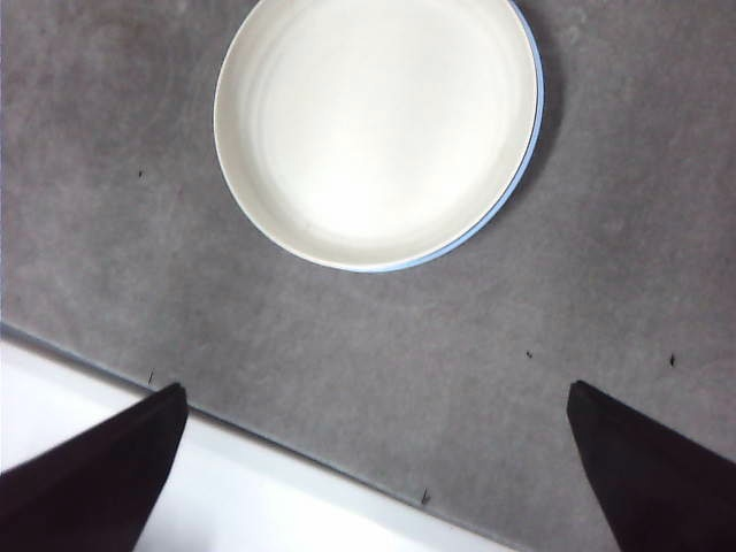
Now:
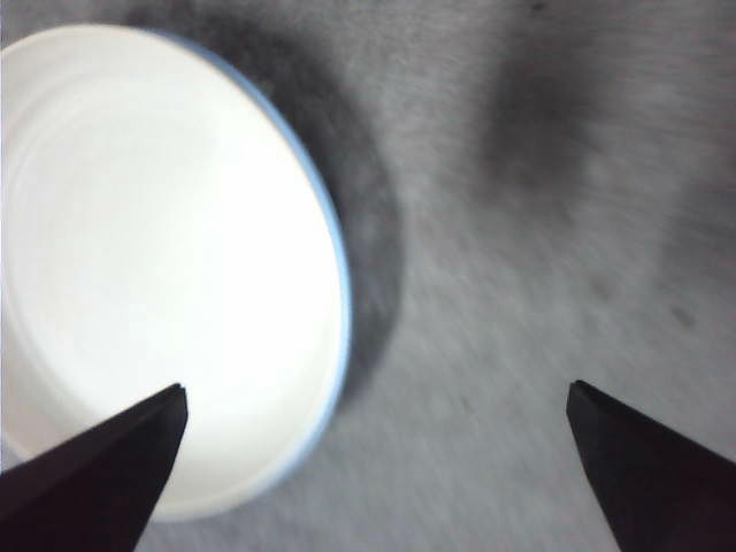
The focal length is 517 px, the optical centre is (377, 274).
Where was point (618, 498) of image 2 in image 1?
on the gripper
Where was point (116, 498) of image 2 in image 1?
on the gripper
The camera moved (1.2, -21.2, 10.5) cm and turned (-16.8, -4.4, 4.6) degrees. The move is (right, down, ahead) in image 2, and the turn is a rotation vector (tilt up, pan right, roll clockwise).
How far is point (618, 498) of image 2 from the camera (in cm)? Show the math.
In image 1: it moves with the camera, so can't triangulate
Depth ~ 10.2 cm
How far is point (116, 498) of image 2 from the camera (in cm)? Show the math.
In image 1: it moves with the camera, so can't triangulate
Depth ~ 9.6 cm
